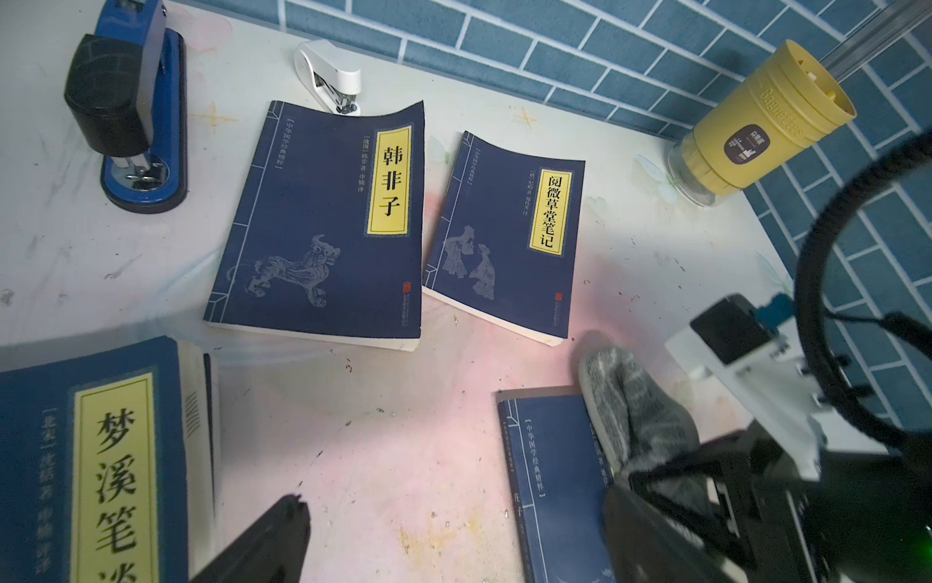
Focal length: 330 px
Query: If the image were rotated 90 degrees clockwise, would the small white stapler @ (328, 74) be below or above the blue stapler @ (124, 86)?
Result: below
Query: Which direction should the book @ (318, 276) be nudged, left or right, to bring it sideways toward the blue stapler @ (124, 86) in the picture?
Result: left
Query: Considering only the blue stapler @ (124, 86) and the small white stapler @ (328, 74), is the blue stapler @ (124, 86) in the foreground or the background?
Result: the foreground
